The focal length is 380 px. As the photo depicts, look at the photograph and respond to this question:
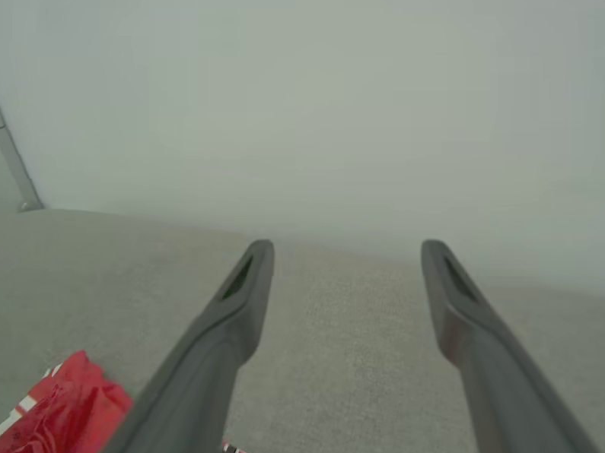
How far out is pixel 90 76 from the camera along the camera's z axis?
30.27 inches

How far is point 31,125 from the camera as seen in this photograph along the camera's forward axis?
0.927 m

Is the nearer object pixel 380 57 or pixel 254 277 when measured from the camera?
pixel 254 277

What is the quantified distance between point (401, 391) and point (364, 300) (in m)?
0.118

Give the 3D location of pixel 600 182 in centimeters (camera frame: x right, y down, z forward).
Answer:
(41.1, -6.1, 47.0)

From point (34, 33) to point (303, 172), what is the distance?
0.620 metres

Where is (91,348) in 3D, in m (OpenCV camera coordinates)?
(-0.197, 0.115, 0.366)

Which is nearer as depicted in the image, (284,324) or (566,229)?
(284,324)

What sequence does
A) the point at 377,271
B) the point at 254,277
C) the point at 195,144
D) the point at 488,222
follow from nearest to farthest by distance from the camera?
the point at 254,277 → the point at 377,271 → the point at 488,222 → the point at 195,144

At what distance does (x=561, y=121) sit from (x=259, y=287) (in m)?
0.530

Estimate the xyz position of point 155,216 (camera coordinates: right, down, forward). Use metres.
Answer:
(-0.327, -0.023, 0.873)

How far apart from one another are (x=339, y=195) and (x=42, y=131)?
0.738 m

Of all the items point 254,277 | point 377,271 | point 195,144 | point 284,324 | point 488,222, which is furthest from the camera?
point 195,144

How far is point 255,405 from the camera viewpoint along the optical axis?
296 millimetres

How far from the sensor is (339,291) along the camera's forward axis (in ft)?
1.366

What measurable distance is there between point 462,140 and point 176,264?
427 mm

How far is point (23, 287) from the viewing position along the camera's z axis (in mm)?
468

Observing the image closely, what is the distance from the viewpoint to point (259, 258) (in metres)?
0.102

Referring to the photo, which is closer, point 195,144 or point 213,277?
point 213,277

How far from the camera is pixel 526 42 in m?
0.438

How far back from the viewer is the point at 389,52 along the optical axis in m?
0.511

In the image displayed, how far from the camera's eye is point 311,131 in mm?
614

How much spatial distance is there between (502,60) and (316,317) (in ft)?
1.315
